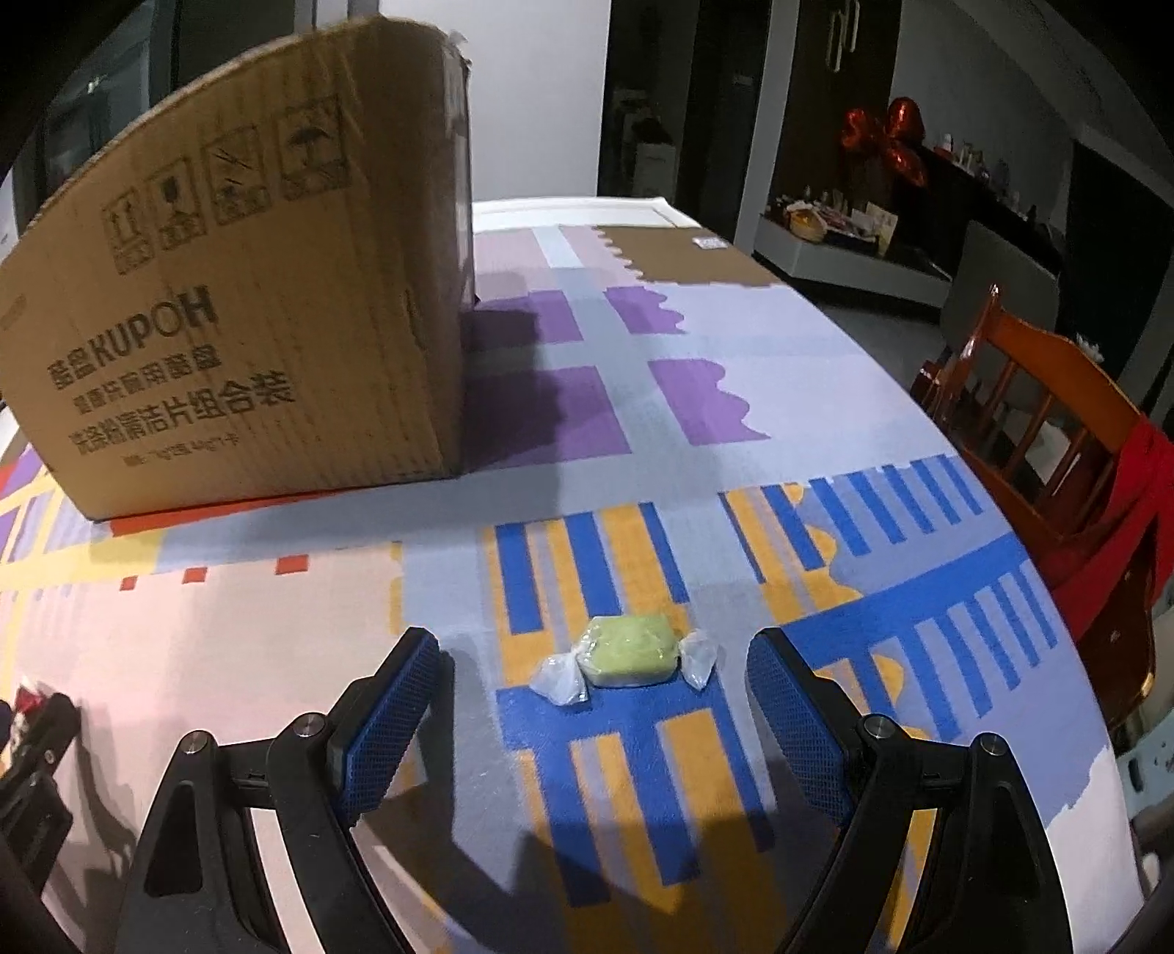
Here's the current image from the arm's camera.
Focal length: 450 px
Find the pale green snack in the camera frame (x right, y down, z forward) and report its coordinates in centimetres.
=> (0.7, 3.8, 11.5)
